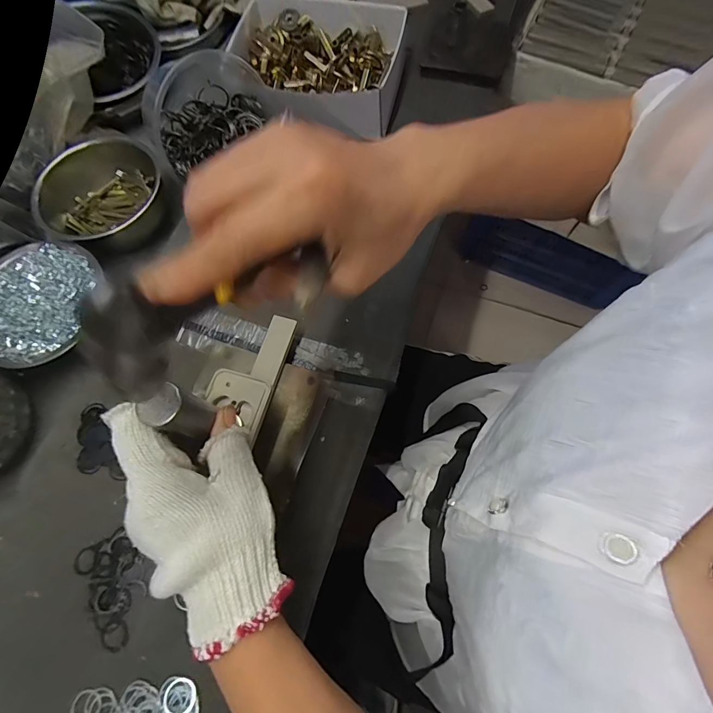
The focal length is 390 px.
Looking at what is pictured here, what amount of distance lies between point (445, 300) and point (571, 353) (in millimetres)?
993

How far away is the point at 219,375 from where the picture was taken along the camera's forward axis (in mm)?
314

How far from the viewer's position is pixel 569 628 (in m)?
0.170

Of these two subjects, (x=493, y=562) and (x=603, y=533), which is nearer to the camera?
(x=603, y=533)

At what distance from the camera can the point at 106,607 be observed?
1.025 ft

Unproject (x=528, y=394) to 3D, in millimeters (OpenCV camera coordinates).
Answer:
(112, 25, 252)

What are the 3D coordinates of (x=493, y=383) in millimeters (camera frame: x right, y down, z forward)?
(151, 30, 423)

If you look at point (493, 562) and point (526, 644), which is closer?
point (526, 644)

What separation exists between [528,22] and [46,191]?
2.770ft

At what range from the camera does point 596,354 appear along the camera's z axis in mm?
226

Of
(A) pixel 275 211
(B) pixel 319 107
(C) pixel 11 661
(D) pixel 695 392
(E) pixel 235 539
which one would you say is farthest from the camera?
(B) pixel 319 107

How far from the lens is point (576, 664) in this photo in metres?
0.162

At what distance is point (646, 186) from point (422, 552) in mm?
333

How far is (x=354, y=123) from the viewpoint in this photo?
449 mm

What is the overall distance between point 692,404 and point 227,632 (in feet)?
0.839

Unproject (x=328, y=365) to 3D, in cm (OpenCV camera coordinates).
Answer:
(-2.7, 0.9, 37.9)

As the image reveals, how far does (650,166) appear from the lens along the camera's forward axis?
23.4 centimetres

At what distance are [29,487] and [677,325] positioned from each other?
50.2 cm

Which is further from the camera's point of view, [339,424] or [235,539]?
[339,424]

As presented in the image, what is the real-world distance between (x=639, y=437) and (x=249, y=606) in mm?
221

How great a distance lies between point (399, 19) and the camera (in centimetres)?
46.0

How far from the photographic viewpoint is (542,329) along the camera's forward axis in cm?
120.7

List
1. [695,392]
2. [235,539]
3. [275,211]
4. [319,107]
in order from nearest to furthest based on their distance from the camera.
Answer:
[275,211] → [695,392] → [235,539] → [319,107]
